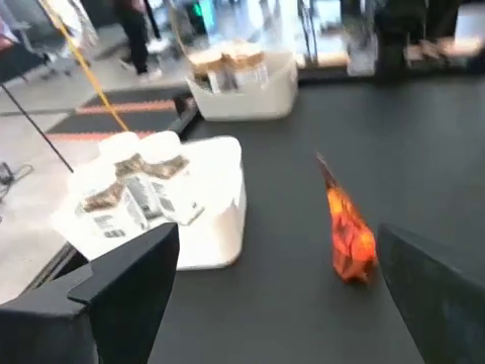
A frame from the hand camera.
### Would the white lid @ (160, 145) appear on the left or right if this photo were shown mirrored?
Right

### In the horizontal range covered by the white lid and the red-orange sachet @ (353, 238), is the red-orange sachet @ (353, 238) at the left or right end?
Right

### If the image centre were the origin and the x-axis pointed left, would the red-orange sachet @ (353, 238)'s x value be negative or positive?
Negative

